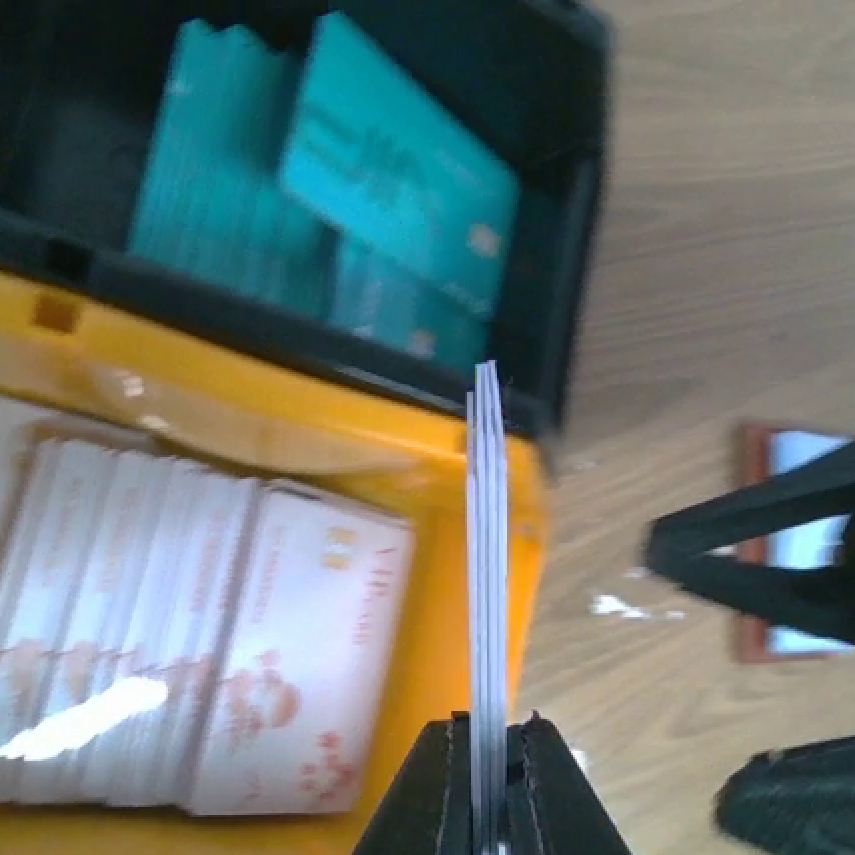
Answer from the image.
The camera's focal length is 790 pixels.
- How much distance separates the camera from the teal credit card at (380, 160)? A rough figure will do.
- 22 centimeters
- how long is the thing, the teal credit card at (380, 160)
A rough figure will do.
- 8 centimeters
